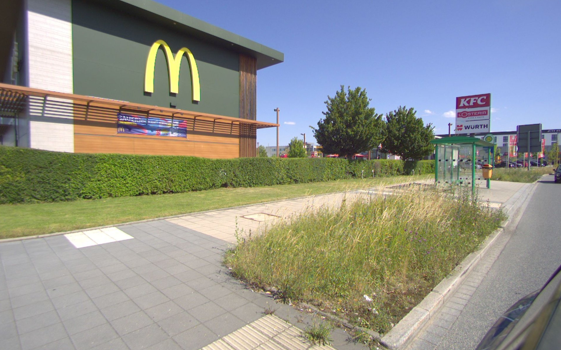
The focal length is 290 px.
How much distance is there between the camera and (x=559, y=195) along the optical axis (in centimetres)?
1402

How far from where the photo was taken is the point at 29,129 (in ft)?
41.3

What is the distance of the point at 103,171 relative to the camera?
31.2ft

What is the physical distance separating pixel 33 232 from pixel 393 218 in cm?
702

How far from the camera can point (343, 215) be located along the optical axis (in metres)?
6.80

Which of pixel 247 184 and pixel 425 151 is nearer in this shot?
pixel 247 184

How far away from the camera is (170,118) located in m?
17.2

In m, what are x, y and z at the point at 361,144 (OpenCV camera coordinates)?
(5.60, -2.03, 20.26)

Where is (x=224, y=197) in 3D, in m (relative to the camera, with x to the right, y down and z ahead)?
(-1.96, 0.77, 10.21)

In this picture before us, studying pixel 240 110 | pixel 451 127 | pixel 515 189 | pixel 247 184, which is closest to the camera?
pixel 247 184

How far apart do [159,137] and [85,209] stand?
32.3ft

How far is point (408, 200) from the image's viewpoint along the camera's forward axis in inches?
246

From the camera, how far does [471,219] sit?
20.8ft

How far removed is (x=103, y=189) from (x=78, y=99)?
6603 mm

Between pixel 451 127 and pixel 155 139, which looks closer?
pixel 155 139

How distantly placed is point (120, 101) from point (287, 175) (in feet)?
29.8

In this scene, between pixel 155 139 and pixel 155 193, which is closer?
pixel 155 193

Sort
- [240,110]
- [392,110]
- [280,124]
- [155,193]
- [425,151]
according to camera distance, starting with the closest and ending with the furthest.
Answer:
[155,193] → [240,110] → [280,124] → [425,151] → [392,110]

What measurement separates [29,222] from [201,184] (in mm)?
6480

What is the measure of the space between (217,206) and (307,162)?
358 inches

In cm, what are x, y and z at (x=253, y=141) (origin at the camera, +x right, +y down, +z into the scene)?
(-201, -242, 2178)

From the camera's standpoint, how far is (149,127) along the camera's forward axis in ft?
53.4

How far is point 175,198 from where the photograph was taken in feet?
32.7
